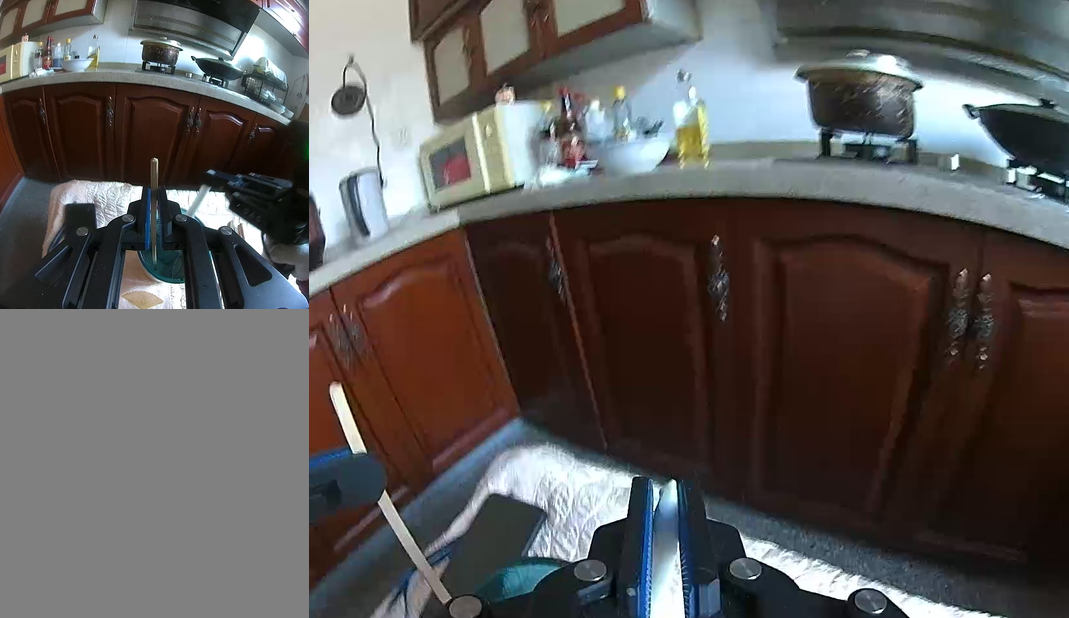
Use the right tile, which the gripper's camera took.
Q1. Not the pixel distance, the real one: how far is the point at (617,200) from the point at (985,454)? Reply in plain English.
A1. Measured in 3D, the distance from the point at (617,200) to the point at (985,454) is 80.8 centimetres.

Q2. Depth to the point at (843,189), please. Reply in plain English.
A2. The point at (843,189) lies at roughly 52.1 centimetres from the camera.

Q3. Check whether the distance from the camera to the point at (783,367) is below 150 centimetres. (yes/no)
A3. Yes

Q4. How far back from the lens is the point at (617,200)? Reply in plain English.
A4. The scene depth at the point at (617,200) is 72.3 centimetres.

